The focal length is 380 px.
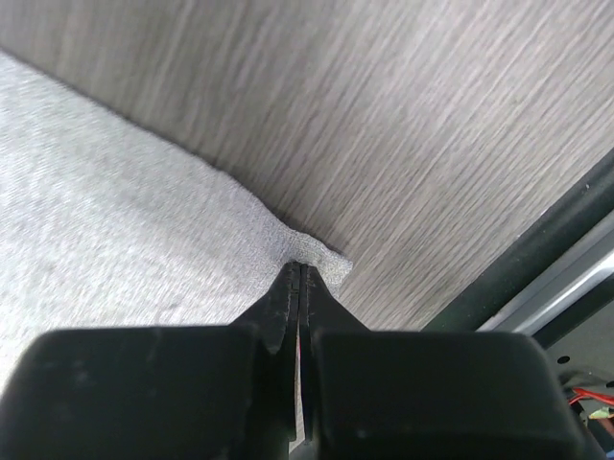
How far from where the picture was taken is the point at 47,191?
14.5cm

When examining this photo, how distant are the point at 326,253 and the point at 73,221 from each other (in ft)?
0.34

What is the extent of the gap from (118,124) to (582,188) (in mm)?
194

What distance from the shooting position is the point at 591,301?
17.8 cm

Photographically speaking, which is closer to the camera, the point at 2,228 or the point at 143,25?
the point at 143,25

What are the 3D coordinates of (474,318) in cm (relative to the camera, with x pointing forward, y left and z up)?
(20.6, -9.2, -4.9)

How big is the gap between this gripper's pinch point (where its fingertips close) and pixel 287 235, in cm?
1.8

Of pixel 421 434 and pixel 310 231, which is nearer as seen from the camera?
pixel 421 434

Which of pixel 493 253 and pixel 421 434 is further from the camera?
pixel 493 253

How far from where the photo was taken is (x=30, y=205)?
14.8cm

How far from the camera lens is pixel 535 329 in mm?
192

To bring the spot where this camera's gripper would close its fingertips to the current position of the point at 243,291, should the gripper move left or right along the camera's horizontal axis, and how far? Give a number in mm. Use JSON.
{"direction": "left", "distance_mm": 27}

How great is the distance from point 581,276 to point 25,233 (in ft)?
0.81

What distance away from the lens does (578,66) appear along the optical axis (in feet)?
0.41

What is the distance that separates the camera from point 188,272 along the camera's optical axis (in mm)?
167

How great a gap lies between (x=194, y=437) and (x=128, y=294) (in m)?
0.16

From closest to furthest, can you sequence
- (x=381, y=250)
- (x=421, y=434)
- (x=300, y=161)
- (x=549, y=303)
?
1. (x=421, y=434)
2. (x=300, y=161)
3. (x=381, y=250)
4. (x=549, y=303)

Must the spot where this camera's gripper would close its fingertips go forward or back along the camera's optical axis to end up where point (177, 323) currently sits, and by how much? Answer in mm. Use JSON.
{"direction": "forward", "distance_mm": 33}

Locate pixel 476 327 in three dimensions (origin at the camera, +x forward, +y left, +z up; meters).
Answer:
(0.212, -0.095, -0.055)

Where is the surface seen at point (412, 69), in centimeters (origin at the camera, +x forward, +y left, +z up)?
(12.5, -3.5, 5.4)

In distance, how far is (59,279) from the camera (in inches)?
6.58

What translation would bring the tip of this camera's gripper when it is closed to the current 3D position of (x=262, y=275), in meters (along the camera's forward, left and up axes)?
(0.019, 0.018, -0.003)

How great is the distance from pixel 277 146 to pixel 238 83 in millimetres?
25

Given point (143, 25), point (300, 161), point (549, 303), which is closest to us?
point (143, 25)

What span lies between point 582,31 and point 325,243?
0.12 metres

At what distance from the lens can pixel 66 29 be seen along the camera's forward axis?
0.12 metres

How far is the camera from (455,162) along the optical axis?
143 mm
